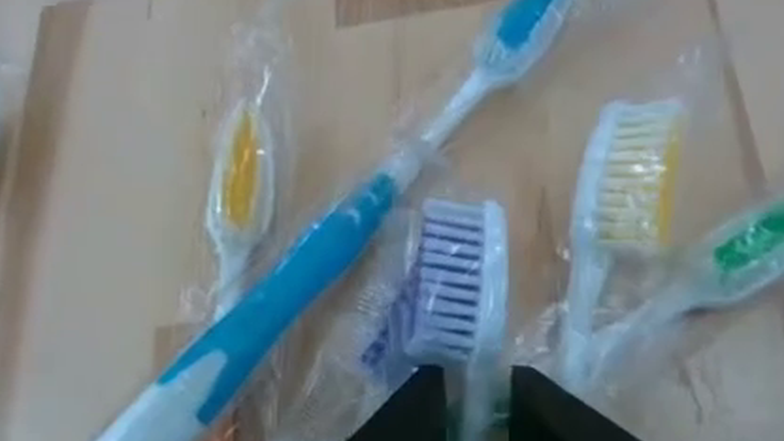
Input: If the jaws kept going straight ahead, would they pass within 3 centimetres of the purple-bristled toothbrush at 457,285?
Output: Yes
